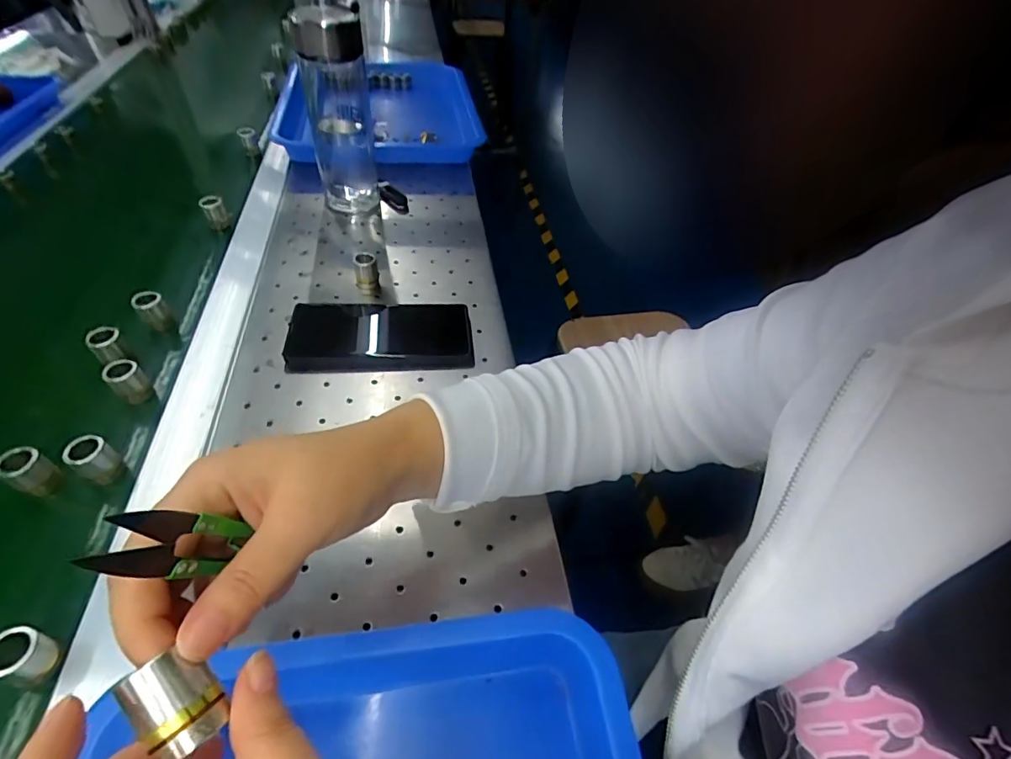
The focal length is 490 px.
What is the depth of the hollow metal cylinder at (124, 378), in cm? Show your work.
Edges: (112, 361), (144, 402)
Real size ≈ 4.1 cm
Size in the image = √((144 - 112)² + (402 - 361)²) = 52 px
Distance from the camera = focal length × real size / size in the image = 490 × 4.1 / 52 = 38.6 cm
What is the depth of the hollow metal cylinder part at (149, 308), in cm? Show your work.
Edges: (140, 291), (168, 330)
Real size ≈ 4.3 cm
Size in the image = √((168 - 140)² + (330 - 291)²) = 48 px
Distance from the camera = focal length × real size / size in the image = 490 × 4.3 / 48 = 43.9 cm
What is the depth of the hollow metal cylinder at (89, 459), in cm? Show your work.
Edges: (72, 440), (114, 481)
Real size ≈ 4.0 cm
Size in the image = √((114 - 72)² + (481 - 440)²) = 59 px
Distance from the camera = focal length × real size / size in the image = 490 × 4.0 / 59 = 33.2 cm
